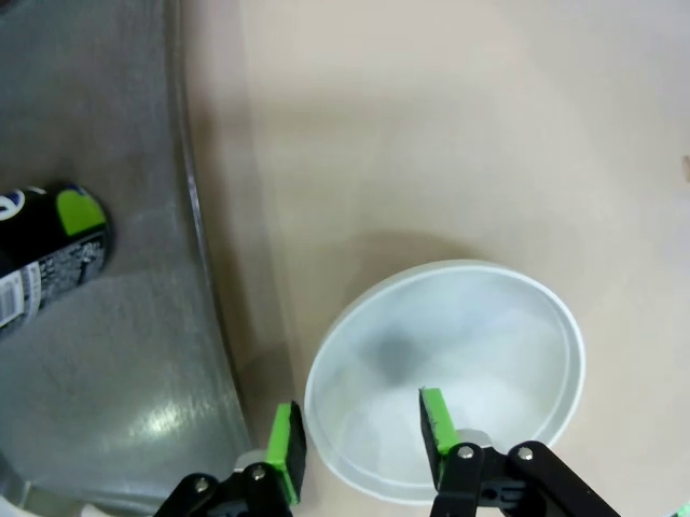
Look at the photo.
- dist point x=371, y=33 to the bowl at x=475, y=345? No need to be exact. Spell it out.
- Fifteen centimetres
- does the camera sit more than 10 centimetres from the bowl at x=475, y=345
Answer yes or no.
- Yes
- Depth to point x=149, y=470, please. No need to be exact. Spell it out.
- Twenty centimetres
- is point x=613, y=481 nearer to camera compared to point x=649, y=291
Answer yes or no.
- No
